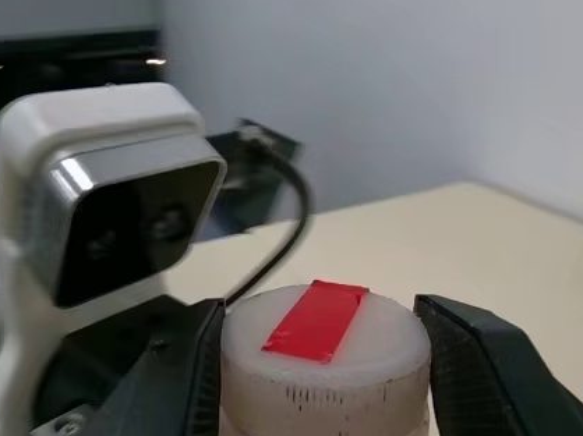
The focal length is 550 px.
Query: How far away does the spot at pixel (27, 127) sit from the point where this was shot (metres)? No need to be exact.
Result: 0.11 m
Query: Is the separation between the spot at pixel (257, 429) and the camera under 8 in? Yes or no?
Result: yes
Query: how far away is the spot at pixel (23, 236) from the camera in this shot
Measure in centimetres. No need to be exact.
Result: 12 cm
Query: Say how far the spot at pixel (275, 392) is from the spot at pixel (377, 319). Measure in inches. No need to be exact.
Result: 1 in
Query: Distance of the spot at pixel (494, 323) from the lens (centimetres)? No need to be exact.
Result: 8 cm
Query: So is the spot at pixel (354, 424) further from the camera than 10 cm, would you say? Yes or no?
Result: no
